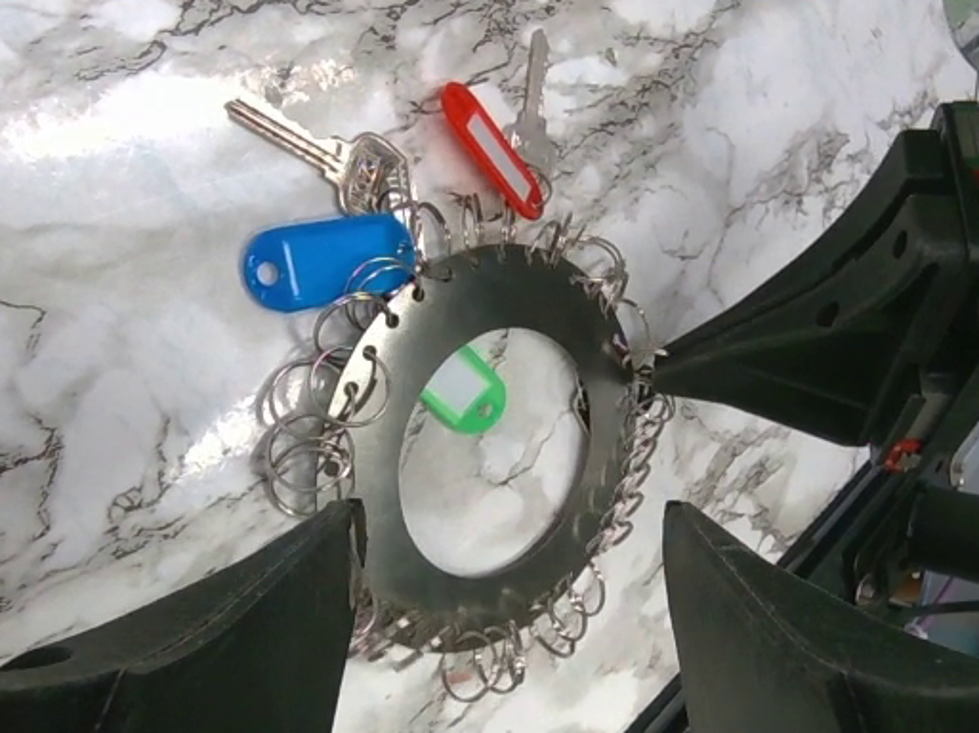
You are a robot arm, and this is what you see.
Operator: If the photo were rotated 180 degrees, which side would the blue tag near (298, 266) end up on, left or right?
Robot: Right.
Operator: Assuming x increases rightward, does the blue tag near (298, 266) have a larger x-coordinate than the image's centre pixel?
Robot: No.
